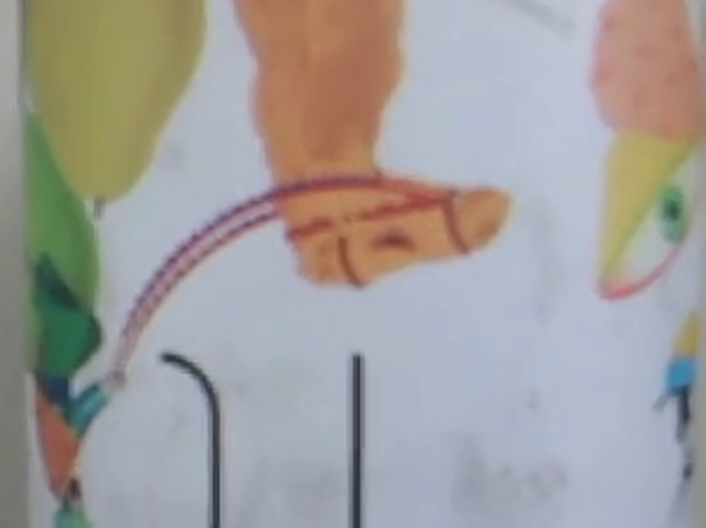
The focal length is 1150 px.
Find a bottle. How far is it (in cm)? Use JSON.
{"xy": [365, 512], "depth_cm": 9.1}
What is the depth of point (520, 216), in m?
0.09
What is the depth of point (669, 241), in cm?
9.3
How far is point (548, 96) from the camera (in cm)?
8.8
